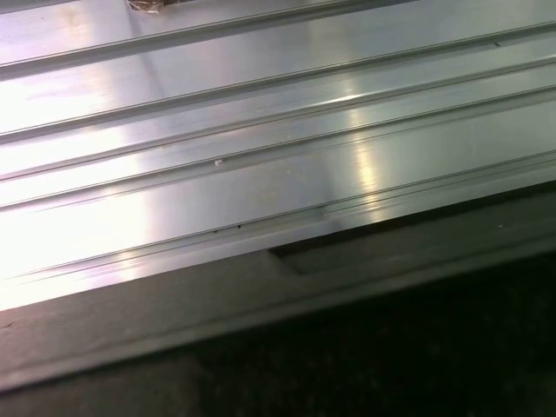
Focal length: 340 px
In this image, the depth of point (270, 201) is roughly 204 millimetres.
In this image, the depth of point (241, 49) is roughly 203 millimetres.
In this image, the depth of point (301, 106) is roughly 204 millimetres.
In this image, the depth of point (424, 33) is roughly 210 millimetres.
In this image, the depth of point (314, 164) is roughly 206 millimetres.
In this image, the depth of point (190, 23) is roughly 202 millimetres.
